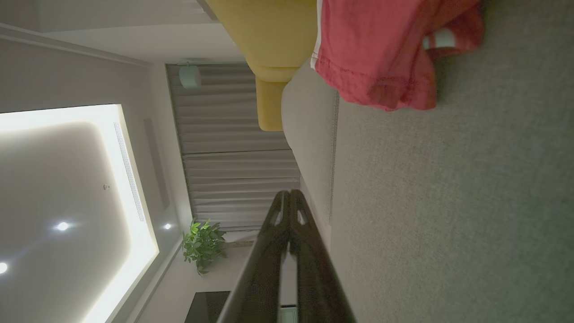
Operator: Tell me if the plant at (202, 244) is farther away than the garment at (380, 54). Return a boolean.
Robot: True
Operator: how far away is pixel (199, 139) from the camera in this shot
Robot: Roughly 372.2 cm.
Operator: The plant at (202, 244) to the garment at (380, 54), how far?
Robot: That's roughly 382.3 cm.
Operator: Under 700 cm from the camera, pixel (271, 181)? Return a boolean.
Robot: True
